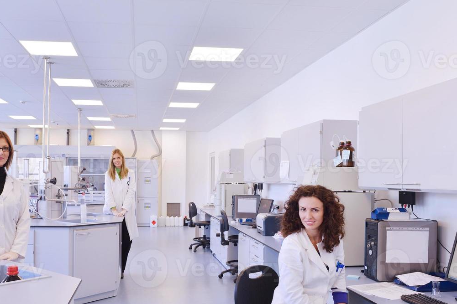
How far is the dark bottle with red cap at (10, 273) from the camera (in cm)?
177.9
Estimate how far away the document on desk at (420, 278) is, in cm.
215.4
